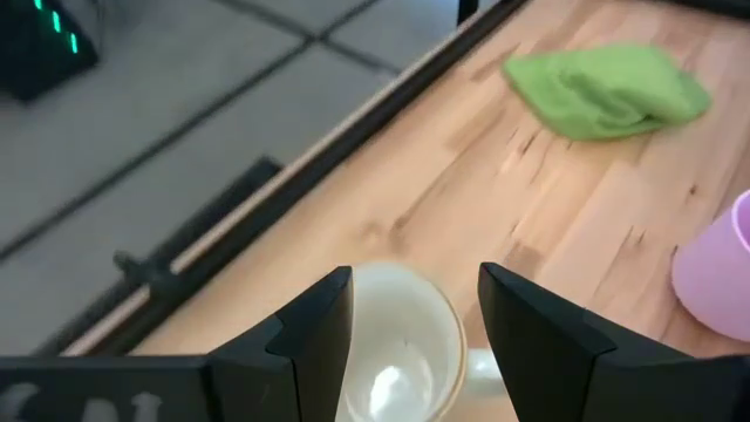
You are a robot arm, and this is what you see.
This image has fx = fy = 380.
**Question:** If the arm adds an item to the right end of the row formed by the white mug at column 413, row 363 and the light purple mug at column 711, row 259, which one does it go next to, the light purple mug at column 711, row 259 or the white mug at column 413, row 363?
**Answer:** the light purple mug

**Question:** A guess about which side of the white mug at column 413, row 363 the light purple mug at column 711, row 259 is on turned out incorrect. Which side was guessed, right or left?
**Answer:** left

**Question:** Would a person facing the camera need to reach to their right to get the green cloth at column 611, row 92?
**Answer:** no

